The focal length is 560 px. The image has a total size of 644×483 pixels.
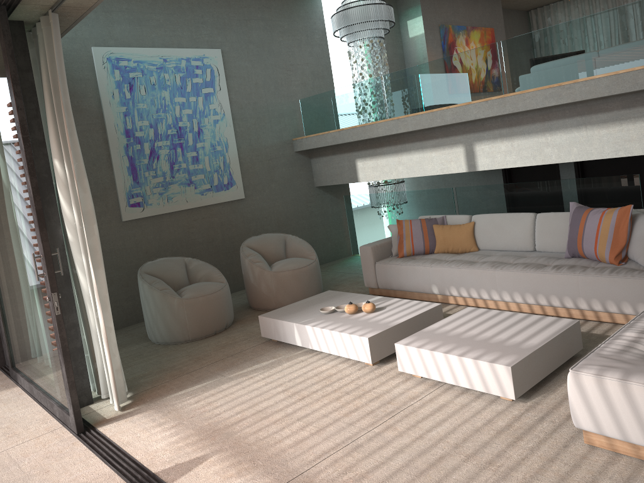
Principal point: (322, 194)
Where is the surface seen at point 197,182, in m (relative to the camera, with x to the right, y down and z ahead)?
(-1.61, -0.17, 7.21)

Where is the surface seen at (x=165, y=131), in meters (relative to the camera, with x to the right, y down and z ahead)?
(-1.96, -0.80, 6.96)

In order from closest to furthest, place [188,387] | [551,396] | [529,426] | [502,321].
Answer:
[529,426] → [551,396] → [502,321] → [188,387]

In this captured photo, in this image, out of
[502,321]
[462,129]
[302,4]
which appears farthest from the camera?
[302,4]

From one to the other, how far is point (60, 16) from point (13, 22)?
32 cm

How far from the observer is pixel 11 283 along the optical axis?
4716 mm

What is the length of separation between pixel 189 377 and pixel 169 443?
1124 mm

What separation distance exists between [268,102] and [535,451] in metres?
6.16

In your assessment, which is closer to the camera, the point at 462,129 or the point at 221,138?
the point at 462,129

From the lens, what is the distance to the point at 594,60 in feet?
16.9

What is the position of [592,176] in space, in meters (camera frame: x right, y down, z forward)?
(3.49, -0.24, 7.17)

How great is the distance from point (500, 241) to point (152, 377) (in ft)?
11.7

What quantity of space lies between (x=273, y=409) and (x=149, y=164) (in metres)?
4.00

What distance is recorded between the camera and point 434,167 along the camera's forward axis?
6.79 metres

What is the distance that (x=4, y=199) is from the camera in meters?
4.41

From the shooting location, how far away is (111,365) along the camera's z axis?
405 centimetres

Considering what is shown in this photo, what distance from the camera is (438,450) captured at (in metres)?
2.92

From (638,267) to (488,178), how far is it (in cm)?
388

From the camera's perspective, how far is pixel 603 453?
2674mm

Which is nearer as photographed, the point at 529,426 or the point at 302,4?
the point at 529,426

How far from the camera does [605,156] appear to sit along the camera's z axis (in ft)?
17.3

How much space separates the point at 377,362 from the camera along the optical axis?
13.9ft
